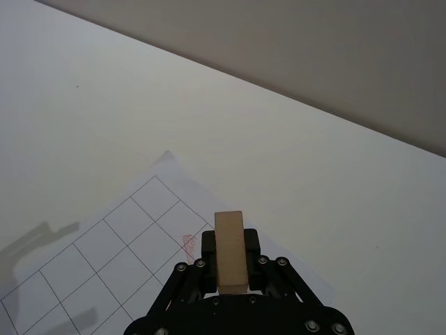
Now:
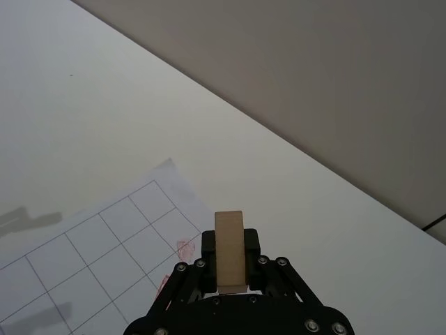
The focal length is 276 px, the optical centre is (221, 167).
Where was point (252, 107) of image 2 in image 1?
[255, 77]
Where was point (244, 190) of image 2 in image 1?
[253, 170]
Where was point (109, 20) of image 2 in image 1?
[102, 24]
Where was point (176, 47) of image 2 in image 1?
[167, 33]
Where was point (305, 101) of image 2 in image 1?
[309, 56]
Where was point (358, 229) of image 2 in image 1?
[395, 191]
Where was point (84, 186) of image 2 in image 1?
[88, 194]
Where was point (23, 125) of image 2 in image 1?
[30, 146]
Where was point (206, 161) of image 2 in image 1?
[208, 146]
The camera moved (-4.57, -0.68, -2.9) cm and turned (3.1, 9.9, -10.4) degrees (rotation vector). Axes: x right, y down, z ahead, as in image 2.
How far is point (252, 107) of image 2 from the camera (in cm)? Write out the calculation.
Same point in image 1: (255, 77)
Lens distortion: small
With the camera's turn undone = (255, 77) rotated by (-3.1, -9.9, 10.4) degrees = (221, 97)
Shift in x = 221 − 252 = -31 px
Pixels from centre = 221 − 221 = 0 px
Depth = (focal length × move right − pixels from centre × move ahead) / shift = (276 × (-4.57) − 0 × (-2.9)) / (-31) = (-1261.32 − 0) / (-31) = -1261.32 / (-31) = 40.7 cm
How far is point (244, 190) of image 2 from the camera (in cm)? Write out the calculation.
Same point in image 1: (253, 170)
Lens distortion: small
With the camera's turn undone = (253, 170) rotated by (-3.1, -9.9, 10.4) degrees = (203, 186)
Shift in x = 203 − 244 = -41 px
Pixels from centre = 203 − 221 = -18 px
Depth = (focal length × move right − pixels from centre × move ahead) / shift = (276 × (-4.57) − (-18) × (-2.9)) / (-41) = (-1261.32 − 52.2) / (-41) = -1313.52 / (-41) = 32.0 cm
